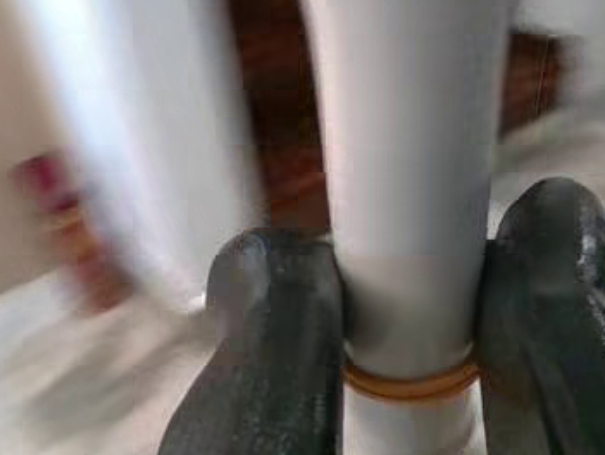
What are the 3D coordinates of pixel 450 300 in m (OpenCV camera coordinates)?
(0.019, 0.010, 0.090)

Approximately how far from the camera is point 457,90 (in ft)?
0.239

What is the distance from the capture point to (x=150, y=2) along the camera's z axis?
95.7cm

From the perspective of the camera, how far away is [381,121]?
7.5 cm

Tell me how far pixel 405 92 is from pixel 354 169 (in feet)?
0.041

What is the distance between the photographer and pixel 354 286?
3.60 inches

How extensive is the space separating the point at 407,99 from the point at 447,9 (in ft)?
0.033

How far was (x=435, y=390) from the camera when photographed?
9.7 cm

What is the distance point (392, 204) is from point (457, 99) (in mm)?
15

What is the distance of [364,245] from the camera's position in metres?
0.086

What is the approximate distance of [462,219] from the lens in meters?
0.084

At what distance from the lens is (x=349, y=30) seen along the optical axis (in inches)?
2.75

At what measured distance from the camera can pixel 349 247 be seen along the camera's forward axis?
0.291 feet

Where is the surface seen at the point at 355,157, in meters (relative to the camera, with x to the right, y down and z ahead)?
(0.006, -0.008, 0.080)

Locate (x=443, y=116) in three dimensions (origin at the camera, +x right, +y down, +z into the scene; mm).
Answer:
(15, -12, 74)
